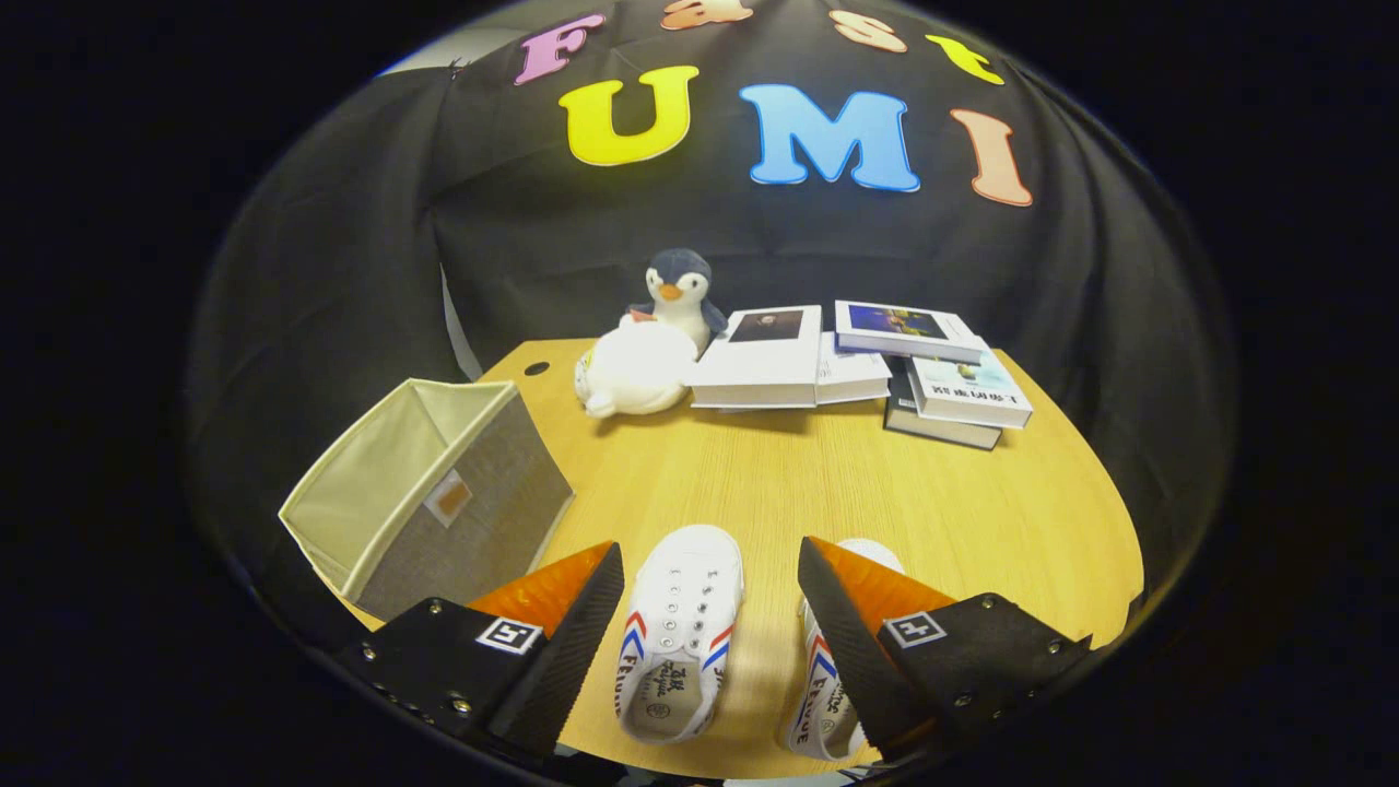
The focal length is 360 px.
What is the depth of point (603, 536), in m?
0.341
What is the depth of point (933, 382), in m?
0.394
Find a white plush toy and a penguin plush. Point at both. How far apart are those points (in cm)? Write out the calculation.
White plush toy: pixel (634, 367), depth ≈ 46.1 cm
Penguin plush: pixel (678, 274), depth ≈ 50.6 cm
Difference across the image ≈ 17.7 cm
Depth difference = 50.6 - 46.1 = 4.5 cm
Distance = √(difference across the image² + depth difference²) = √(17.7² + 4.5²) = 18.3 cm
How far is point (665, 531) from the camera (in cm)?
34.1
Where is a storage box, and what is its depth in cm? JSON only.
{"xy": [420, 515], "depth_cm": 17.0}
